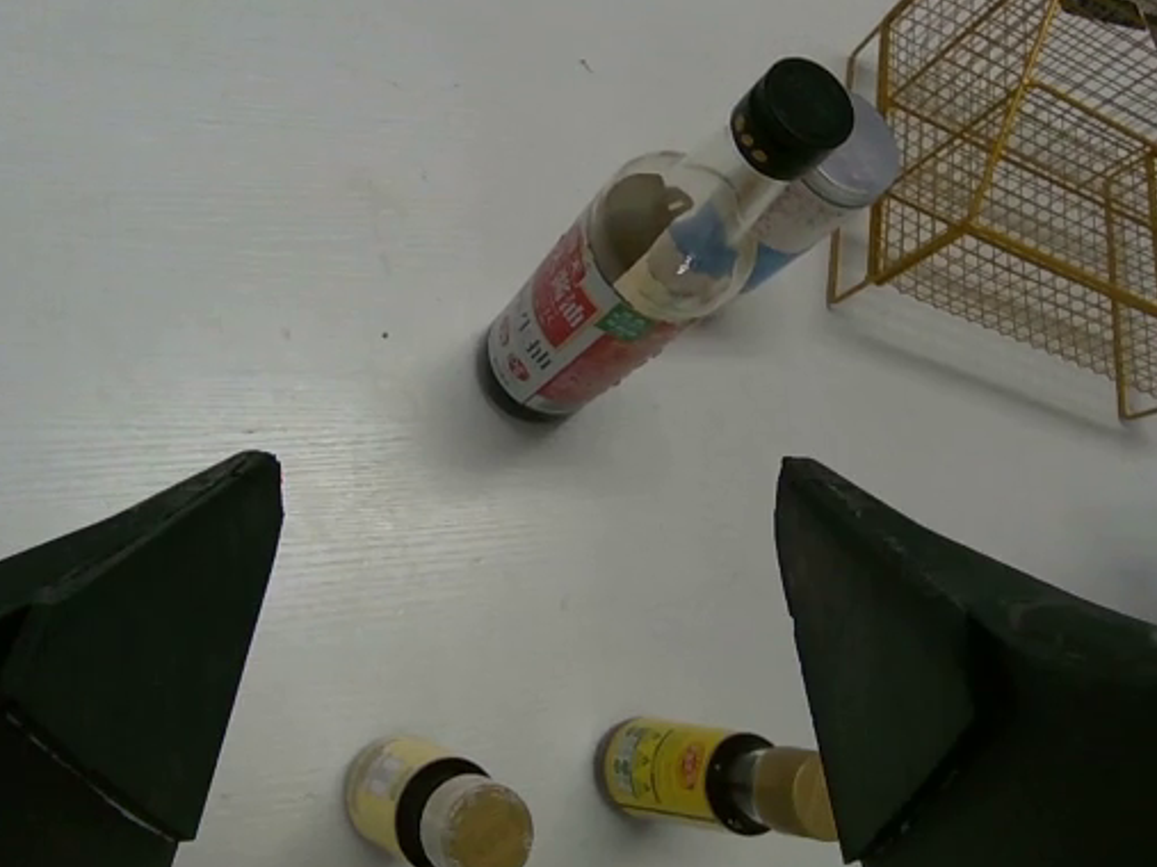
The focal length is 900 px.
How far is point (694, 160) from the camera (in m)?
0.307
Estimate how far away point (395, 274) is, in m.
0.470
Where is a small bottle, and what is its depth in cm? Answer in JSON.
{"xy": [427, 806], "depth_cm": 27.7}
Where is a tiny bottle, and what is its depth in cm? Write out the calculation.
Pixel: (656, 254)
Opposite edges: (616, 174), (715, 308)
Apparent size = √((715 − 616)² + (308 − 174)²) = 167 px
True size ≈ 6.2 cm
Depth = focal length × true size / apparent size = 900 × 6.2 / 167 = 33.4 cm
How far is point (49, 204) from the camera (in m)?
0.419
